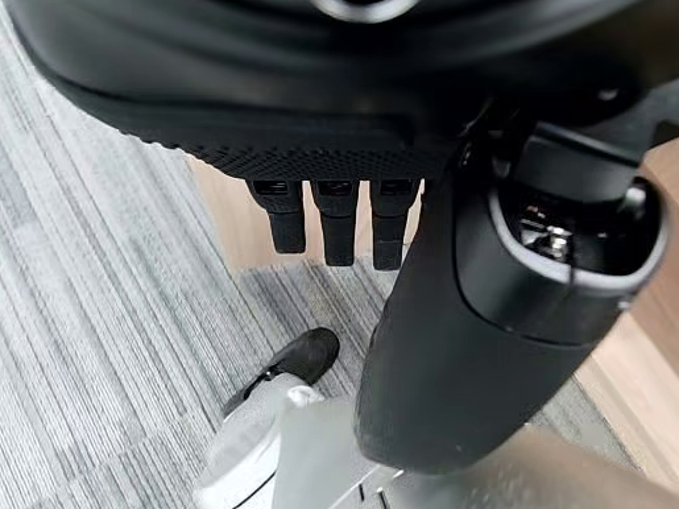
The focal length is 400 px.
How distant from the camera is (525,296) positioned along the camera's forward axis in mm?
54

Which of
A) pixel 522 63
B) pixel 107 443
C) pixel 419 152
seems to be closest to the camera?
pixel 522 63

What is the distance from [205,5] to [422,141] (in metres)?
0.034

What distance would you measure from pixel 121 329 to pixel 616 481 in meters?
0.613

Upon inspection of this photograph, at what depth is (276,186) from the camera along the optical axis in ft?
0.433

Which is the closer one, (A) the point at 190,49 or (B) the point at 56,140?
(A) the point at 190,49

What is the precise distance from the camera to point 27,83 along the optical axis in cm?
68.4

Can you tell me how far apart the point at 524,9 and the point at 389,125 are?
0.070 feet

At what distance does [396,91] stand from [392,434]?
77 mm

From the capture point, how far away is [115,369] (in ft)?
1.878

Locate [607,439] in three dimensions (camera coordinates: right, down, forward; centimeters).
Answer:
(42.4, 29.4, 60.5)

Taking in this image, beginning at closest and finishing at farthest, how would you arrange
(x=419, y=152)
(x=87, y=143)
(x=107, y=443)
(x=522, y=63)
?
(x=522, y=63)
(x=419, y=152)
(x=107, y=443)
(x=87, y=143)

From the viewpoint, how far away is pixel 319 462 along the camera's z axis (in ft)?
0.661

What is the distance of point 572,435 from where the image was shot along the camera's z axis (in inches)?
23.93

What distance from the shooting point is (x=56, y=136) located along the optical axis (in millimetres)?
662

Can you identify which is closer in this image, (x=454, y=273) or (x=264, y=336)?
(x=454, y=273)

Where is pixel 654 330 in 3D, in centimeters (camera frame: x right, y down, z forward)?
(49.5, 11.9, 59.2)

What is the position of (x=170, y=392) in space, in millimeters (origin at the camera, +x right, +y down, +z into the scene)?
(-229, 189, 570)

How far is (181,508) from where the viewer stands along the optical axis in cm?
53.2

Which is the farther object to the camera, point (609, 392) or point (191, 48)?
point (609, 392)

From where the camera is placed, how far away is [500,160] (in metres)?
0.057

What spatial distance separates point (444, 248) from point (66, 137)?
76.9 centimetres

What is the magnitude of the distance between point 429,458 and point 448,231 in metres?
0.061
